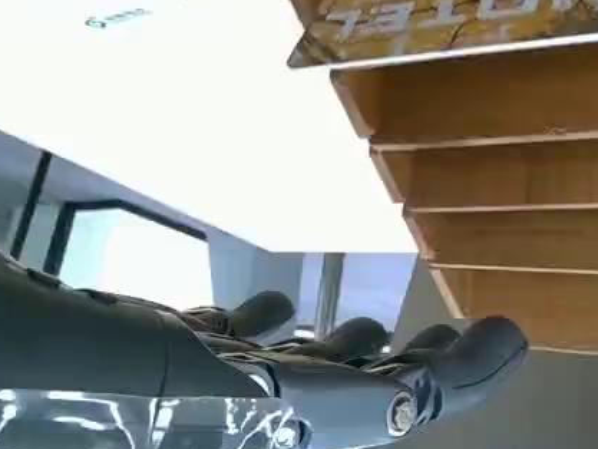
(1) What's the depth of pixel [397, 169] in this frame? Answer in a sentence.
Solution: The depth of pixel [397, 169] is 6.8 inches.
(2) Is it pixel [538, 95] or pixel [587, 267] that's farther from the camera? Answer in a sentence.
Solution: Ranking pixel [538, 95] and pixel [587, 267] by depth, the farther comes out as pixel [587, 267].
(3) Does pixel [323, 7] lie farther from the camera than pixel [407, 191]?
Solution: No
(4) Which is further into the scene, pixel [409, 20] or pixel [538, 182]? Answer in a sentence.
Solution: Of the pair pixel [409, 20] and pixel [538, 182], the one farther out is pixel [538, 182].
